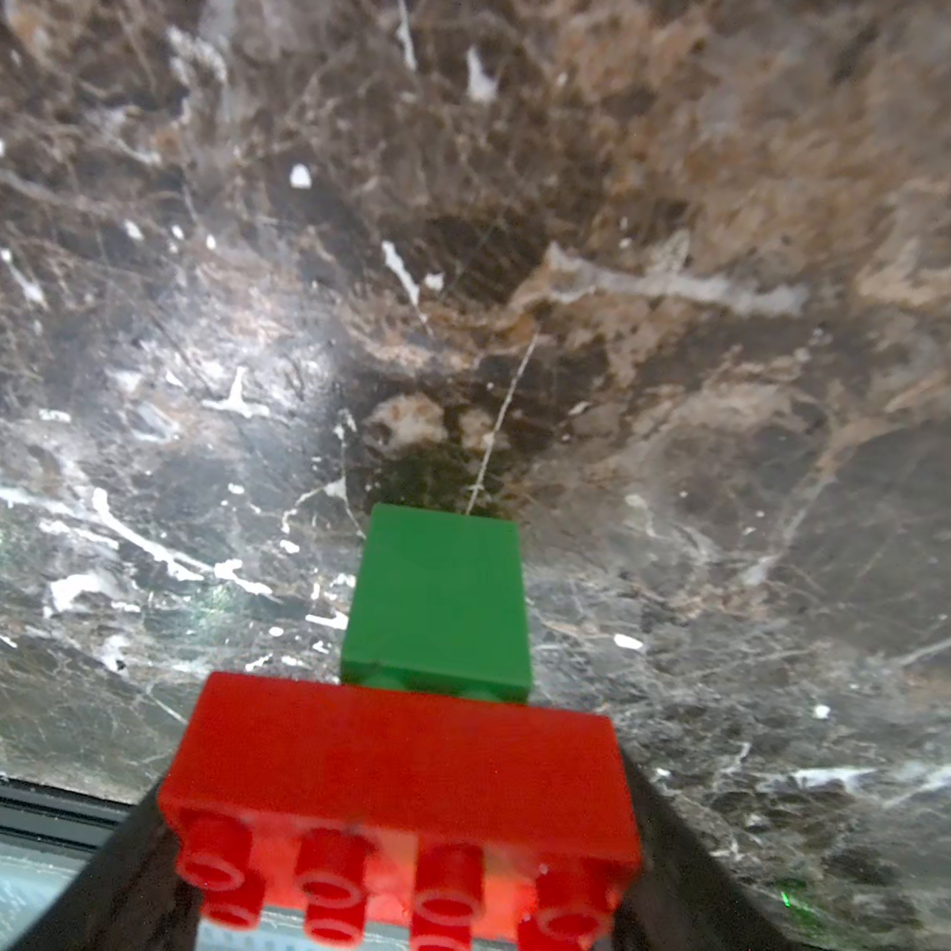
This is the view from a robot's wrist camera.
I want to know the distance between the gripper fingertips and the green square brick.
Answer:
2.6 cm
